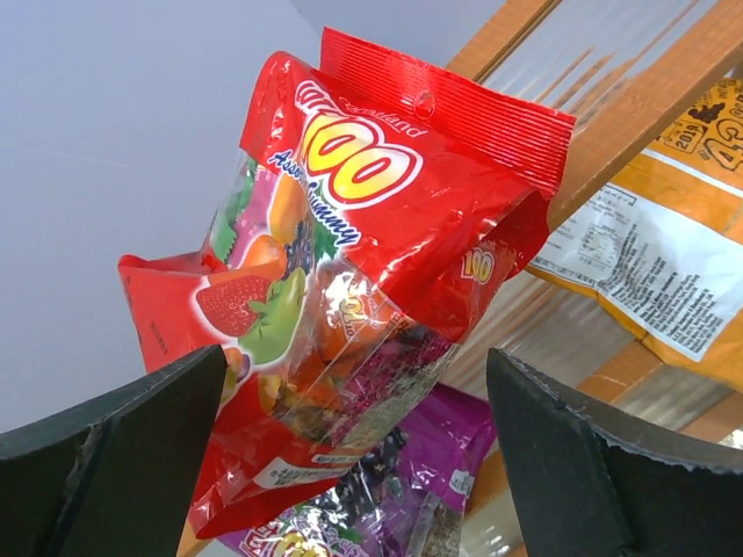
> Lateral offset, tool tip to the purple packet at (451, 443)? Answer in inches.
Right: 1.9 in.
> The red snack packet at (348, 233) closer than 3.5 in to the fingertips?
Yes.
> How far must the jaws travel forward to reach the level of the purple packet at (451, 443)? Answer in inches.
0.8 in.
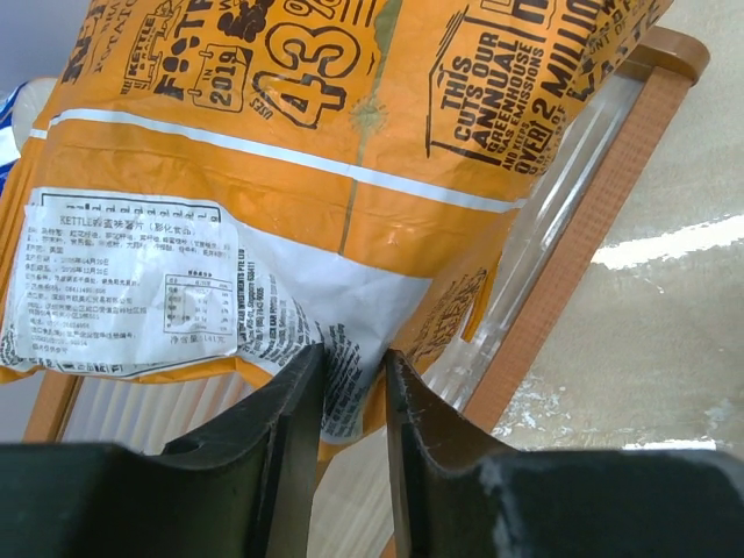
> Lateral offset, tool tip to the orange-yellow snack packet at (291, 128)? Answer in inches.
Left: 0.6 in.
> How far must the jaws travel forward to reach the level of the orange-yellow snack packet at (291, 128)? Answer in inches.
1.3 in.
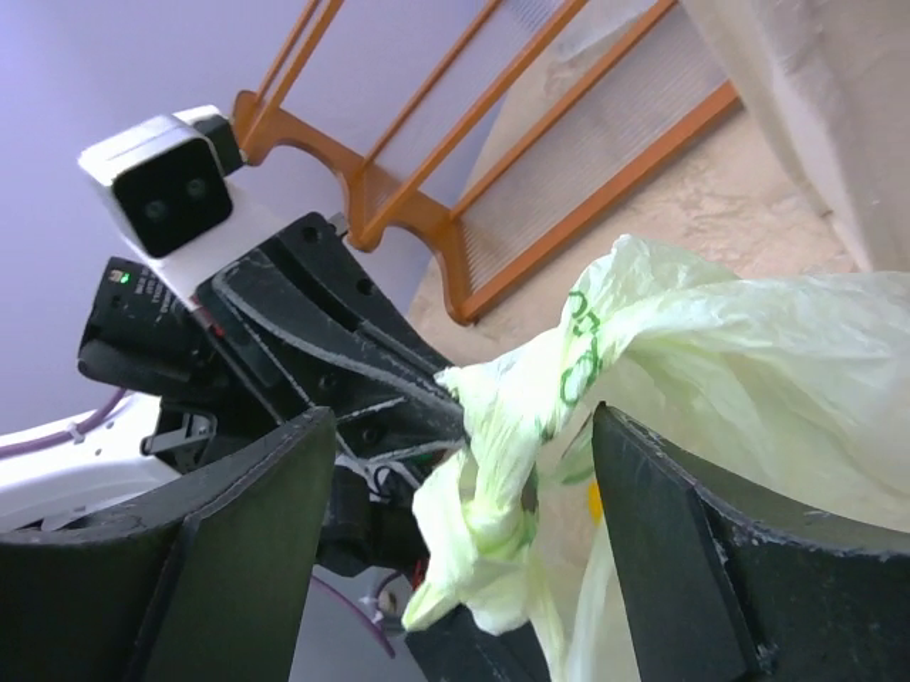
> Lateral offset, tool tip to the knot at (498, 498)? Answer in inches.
Right: 0.4 in.
